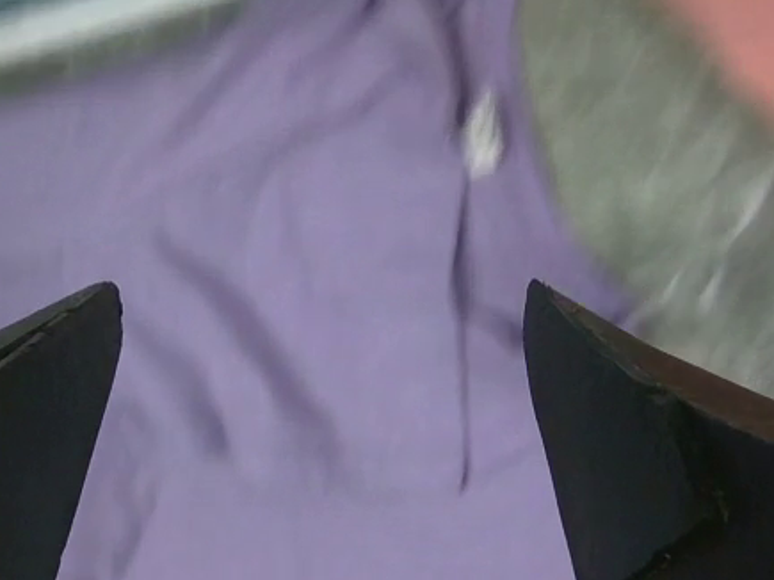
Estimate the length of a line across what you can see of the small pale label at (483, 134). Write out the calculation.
Real size ≈ 3.8 cm
Edges: (483, 93), (483, 177)
Size in the image = 177 − 93 = 84 px
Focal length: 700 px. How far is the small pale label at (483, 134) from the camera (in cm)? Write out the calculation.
Distance from the camera = focal length × real size ÷ size in the image = 700 × 3.8 ÷ 84 = 31.7 cm
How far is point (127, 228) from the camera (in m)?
0.35
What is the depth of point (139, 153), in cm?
35.1
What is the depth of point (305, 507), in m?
0.34
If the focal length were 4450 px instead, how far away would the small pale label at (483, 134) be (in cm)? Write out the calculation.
Distance from the camera = focal length × real size ÷ size in the image = 4450 × 3.8 ÷ 84 = 201.3 cm
